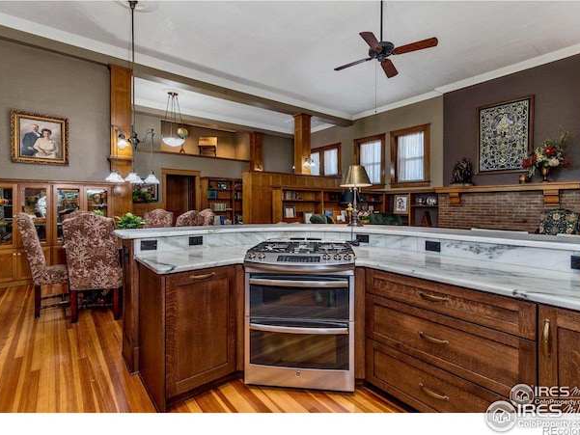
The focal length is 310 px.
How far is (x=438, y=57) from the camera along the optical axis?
5316mm

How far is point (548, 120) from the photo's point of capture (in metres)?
5.24

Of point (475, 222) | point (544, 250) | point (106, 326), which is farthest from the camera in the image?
point (475, 222)

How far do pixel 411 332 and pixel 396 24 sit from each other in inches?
169

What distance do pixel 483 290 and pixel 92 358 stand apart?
2.72 m

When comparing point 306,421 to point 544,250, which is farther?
point 544,250

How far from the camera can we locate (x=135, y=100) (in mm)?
7451

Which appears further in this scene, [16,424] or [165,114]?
[165,114]

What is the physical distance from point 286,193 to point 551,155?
496cm

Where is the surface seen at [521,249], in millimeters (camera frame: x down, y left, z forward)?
(181, -1317, 1741)

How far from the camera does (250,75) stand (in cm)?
610

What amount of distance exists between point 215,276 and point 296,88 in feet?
19.2

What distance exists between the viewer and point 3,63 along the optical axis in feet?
14.5

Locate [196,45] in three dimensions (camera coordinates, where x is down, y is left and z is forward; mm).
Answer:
(-2711, 1476, 4920)

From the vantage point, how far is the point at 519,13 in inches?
160

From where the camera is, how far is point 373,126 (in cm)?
831

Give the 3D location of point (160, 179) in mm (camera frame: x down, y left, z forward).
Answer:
(-968, 3322, 8031)

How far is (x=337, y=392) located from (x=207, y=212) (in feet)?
12.3

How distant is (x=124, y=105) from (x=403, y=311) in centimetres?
546

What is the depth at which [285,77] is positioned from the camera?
6221mm

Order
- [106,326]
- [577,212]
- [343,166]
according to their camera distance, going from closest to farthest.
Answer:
[106,326], [577,212], [343,166]

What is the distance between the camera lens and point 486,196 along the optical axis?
592 centimetres

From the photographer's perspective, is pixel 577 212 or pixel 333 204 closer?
pixel 577 212
